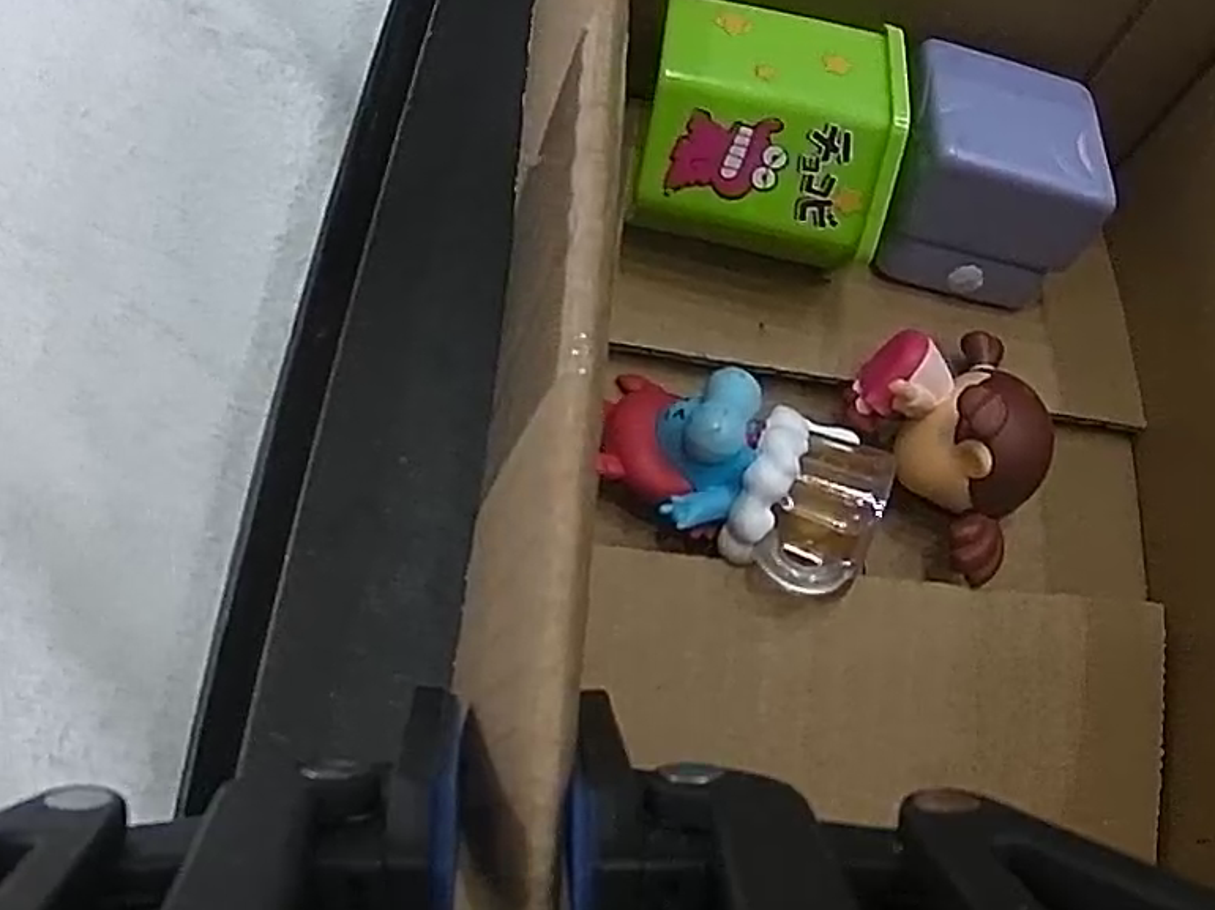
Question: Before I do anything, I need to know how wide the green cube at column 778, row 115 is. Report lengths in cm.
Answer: 5 centimeters.

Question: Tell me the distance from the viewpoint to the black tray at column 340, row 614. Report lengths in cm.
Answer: 21 centimeters.

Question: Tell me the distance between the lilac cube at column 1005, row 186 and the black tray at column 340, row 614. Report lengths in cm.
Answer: 15 centimeters.

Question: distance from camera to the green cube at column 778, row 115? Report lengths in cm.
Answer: 20 centimeters.

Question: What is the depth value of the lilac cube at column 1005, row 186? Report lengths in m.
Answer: 0.21 meters.

